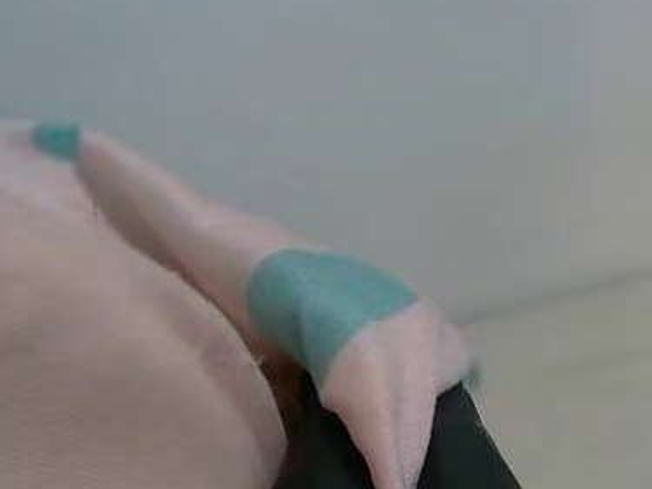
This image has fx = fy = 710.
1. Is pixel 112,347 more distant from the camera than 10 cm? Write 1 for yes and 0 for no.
0
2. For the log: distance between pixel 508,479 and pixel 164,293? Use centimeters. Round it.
About 5 cm, straight-line.
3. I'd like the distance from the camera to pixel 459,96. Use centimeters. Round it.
Estimated at 85 cm.
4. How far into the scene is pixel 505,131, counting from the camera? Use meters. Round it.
About 0.88 m from the camera.
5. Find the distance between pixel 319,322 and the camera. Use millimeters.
Pixel 319,322 sits about 81 mm away.
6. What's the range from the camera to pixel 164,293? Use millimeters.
About 92 mm.
